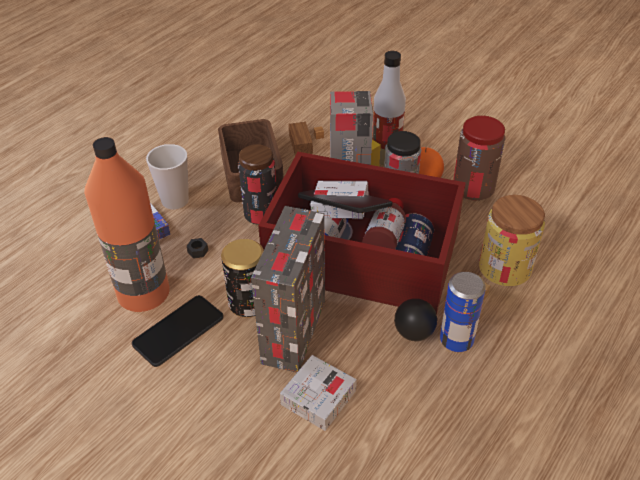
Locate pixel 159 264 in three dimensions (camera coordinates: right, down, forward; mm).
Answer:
(-256, 39, 1189)

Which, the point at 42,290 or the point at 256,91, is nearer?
the point at 42,290

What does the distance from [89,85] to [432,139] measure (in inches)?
31.06

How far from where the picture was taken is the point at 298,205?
1.369m

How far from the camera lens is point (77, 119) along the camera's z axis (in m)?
1.608

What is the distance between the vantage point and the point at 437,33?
6.074 ft

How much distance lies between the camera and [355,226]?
1357 millimetres

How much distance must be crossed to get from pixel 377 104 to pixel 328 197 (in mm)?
265

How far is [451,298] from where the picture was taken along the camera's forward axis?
1084 mm

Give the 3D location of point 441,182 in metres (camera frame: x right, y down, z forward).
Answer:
(0.206, -0.098, 1.265)

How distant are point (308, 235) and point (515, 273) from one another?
0.380 meters

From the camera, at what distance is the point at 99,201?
105.9cm

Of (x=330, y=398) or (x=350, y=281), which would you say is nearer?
(x=330, y=398)

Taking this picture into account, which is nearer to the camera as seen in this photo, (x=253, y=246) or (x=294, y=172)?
(x=253, y=246)

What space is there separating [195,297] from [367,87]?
703 millimetres

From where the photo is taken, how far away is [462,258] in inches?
51.24

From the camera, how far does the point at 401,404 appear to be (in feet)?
3.584
